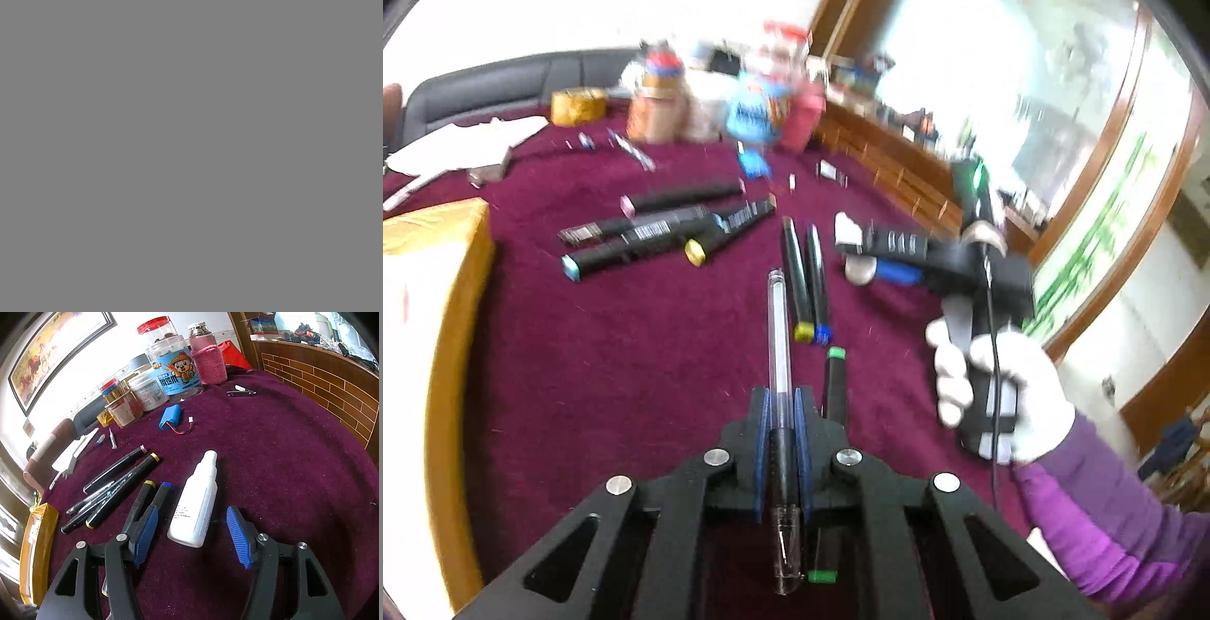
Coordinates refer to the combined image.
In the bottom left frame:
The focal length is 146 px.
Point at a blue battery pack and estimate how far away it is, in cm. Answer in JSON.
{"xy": [173, 417], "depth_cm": 24.9}
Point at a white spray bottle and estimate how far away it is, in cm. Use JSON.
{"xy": [199, 498], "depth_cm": 11.6}
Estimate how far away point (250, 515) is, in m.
0.12
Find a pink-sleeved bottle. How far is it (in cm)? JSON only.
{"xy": [208, 359], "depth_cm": 27.4}
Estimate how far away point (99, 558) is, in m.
0.06
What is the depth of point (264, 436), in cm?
16.8
